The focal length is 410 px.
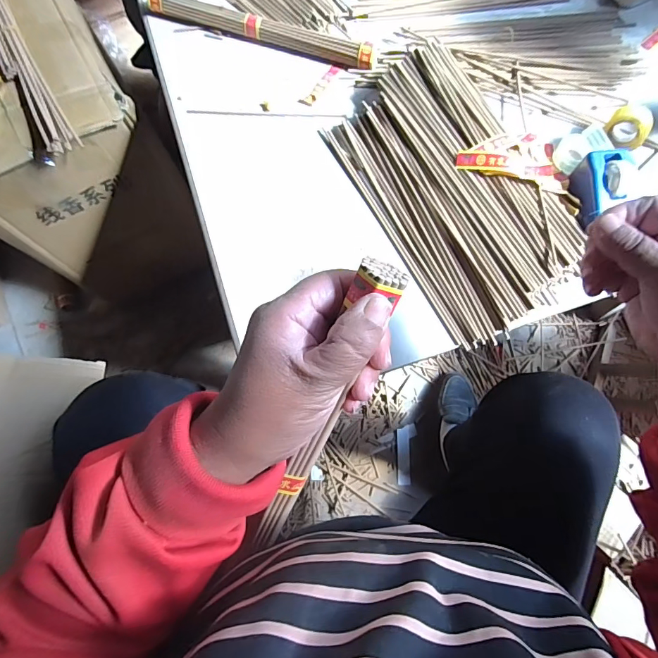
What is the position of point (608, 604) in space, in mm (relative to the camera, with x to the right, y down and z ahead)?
(351, 345, 469)

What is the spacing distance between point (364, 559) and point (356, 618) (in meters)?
0.033

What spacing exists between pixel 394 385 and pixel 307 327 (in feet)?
2.210

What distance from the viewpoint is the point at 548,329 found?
86.0cm

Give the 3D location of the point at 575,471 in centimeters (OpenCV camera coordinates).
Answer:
(23.6, 13.6, 36.3)

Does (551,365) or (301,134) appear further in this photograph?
(551,365)

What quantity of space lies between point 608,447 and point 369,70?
0.526 m

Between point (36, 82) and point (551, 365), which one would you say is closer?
point (36, 82)

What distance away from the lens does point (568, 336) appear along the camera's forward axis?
853 mm

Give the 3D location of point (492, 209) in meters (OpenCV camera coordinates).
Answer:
(0.182, -0.130, 0.435)

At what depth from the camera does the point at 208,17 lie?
1.873 ft

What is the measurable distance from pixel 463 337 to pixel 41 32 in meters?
0.751

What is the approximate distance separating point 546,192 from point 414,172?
151mm

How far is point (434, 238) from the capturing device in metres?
0.451

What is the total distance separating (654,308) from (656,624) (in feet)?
0.777

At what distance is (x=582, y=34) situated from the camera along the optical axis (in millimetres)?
556

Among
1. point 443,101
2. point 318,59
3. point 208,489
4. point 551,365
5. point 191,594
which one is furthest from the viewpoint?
point 551,365

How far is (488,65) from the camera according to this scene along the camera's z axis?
531mm

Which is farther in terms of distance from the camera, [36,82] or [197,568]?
[36,82]

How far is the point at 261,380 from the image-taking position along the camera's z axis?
184 mm

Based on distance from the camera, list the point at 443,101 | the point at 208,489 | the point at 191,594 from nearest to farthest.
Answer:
the point at 208,489 → the point at 191,594 → the point at 443,101

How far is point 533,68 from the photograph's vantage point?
0.524 m

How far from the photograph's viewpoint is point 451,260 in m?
0.441
